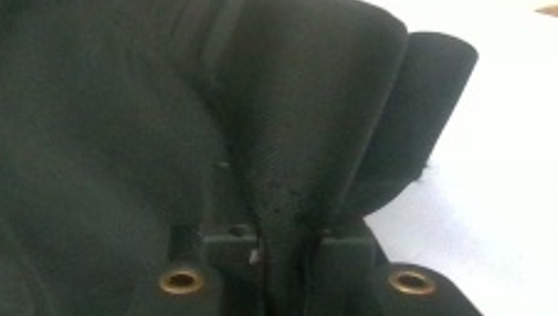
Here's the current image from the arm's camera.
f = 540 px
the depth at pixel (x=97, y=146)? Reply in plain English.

The camera is separated from pixel (x=97, y=146) by 12.3 centimetres.

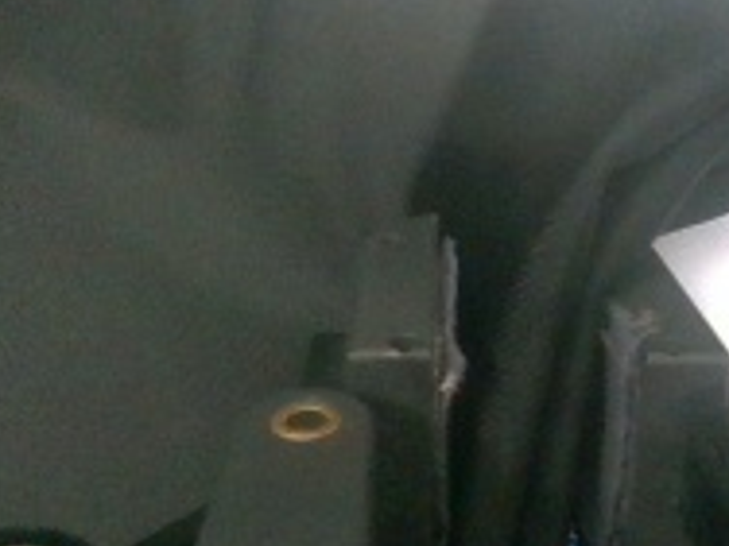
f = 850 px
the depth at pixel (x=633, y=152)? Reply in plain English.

The camera is separated from pixel (x=633, y=152) by 9.0 centimetres.

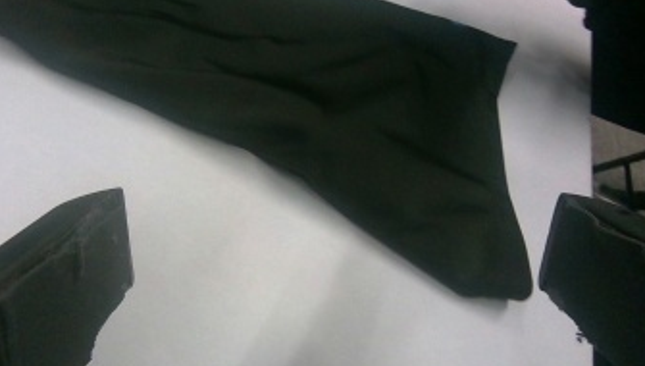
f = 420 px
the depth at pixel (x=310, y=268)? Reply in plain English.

The camera is separated from pixel (x=310, y=268) by 17.9 centimetres.

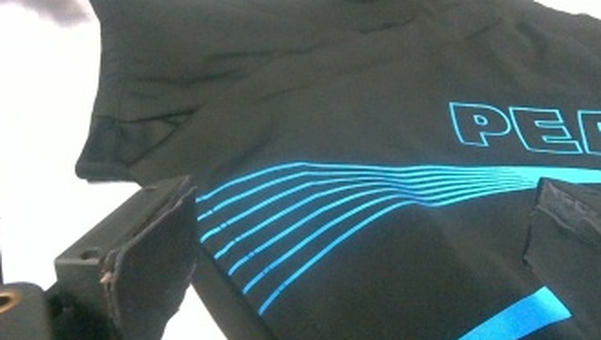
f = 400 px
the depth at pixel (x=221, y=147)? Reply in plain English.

The camera is separated from pixel (x=221, y=147) by 19.3 centimetres.

